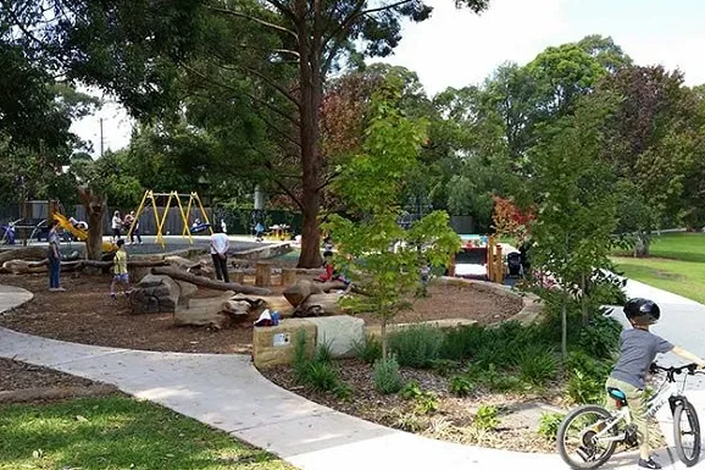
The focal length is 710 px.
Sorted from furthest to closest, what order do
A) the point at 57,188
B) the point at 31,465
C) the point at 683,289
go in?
1. the point at 57,188
2. the point at 683,289
3. the point at 31,465

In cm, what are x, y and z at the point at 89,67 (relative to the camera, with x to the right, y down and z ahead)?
(-405, -257, 1085)

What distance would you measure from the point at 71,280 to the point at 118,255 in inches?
182

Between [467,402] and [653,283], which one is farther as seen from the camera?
[653,283]

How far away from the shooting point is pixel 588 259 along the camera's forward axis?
802 centimetres

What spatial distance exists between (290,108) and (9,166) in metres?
17.8

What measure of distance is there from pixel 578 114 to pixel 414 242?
278 centimetres

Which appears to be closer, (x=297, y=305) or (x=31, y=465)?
(x=31, y=465)

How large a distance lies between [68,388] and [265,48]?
13086 mm

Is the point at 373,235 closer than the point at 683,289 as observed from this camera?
Yes

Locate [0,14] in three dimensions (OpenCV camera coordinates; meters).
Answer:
(-5.31, -3.33, 10.63)

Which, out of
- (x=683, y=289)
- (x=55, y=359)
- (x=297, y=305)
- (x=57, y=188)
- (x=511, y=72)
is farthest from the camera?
(x=511, y=72)

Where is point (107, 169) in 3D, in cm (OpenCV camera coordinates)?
(-767, -206, 2210)

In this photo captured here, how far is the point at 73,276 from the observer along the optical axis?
19290 millimetres

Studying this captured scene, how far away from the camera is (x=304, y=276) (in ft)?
54.2

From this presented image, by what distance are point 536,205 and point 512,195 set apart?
31 cm

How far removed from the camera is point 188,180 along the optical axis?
2108 centimetres

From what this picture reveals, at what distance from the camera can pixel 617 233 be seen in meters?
9.91

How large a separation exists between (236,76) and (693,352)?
41.3 ft

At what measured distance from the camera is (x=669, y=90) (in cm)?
3598

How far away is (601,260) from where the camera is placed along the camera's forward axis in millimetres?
8179

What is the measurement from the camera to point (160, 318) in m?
12.1

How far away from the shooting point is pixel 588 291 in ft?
28.8
